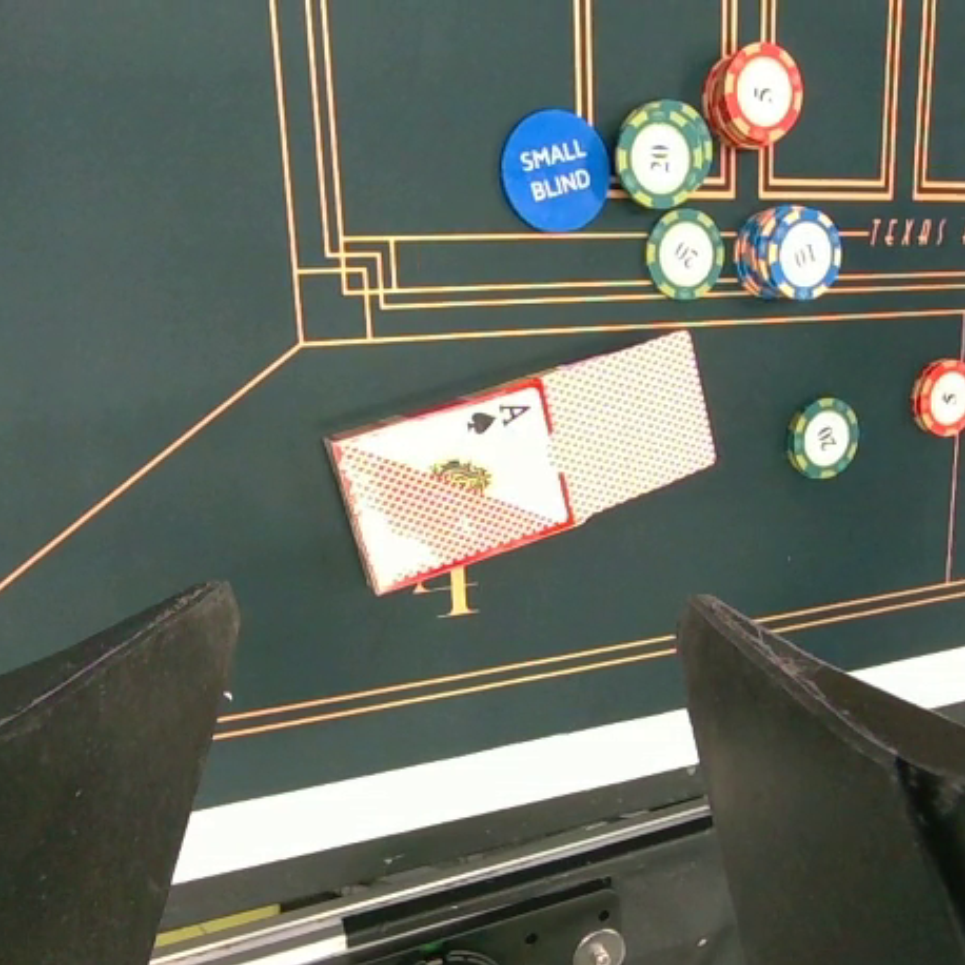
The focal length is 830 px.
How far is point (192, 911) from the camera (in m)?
0.36
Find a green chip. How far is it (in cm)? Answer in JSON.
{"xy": [683, 253], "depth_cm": 36.9}
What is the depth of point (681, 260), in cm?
37.0
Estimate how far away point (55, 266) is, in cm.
29.4
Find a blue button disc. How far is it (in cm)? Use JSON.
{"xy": [557, 167], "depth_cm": 34.2}
